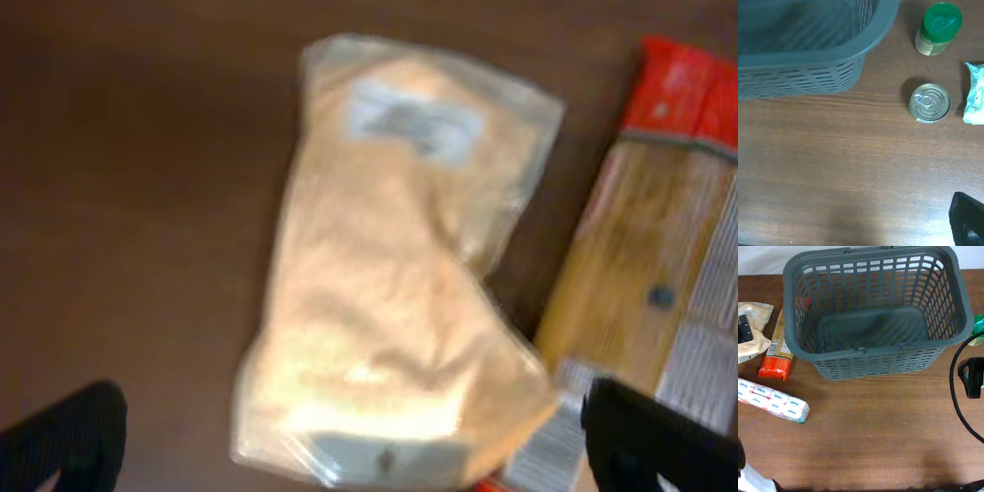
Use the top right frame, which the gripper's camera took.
Input: The green-lidded jar seen at (939, 28): lateral and vertical shift needed to align the TCP? In inches, please.
Output: Approximately 7.1 inches to the right and 2.4 inches up.
Input: Which side of the fingers is the tin can seen at (929, 102) on, and how far over? In inches, please.
Output: Should be 7.0 inches to the right.
Input: How far in front of the end effector tip, along its axis, is the tin can seen at (929, 102)? In inches, please.
Output: Still 13.2 inches.
